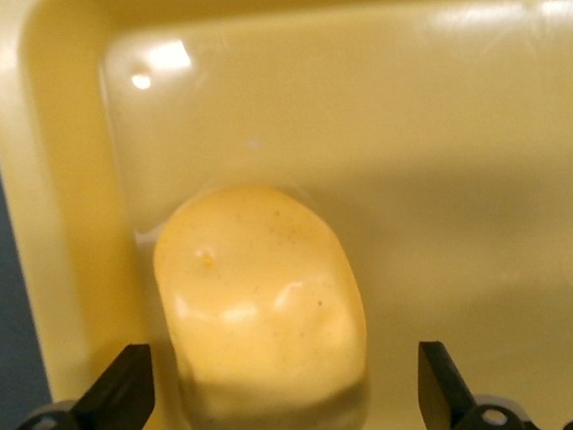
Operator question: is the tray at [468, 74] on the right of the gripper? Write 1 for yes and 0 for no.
1
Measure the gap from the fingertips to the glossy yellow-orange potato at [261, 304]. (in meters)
0.048 meters.
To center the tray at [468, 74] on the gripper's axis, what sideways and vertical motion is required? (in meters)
Right by 0.067 meters and up by 0.105 meters.
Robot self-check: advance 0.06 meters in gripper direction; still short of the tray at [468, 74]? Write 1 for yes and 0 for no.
0
